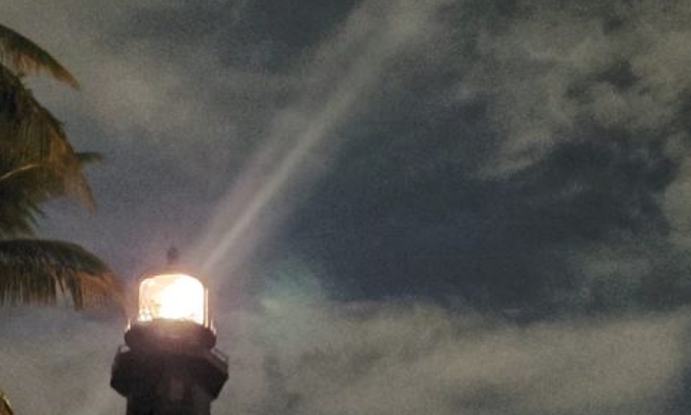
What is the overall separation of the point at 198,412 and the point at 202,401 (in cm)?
44

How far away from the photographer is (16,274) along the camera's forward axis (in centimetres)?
2114

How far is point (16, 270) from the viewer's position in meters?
21.1

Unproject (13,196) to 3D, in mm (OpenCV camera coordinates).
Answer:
(-5611, -200, 21167)

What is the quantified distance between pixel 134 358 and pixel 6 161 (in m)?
10.0

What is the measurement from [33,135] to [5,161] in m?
3.43

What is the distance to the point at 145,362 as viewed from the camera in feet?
97.4

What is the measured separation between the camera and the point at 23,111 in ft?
57.7

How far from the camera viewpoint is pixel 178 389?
2949 cm

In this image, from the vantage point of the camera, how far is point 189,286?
31064 mm

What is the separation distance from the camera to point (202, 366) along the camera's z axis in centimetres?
2981

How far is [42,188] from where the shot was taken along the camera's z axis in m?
21.4

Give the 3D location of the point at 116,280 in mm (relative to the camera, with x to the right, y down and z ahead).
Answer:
(-4042, 1291, 22234)

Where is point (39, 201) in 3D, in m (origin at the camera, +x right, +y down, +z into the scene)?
(-5.22, -0.10, 21.40)

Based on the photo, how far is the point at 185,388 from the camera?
1166 inches
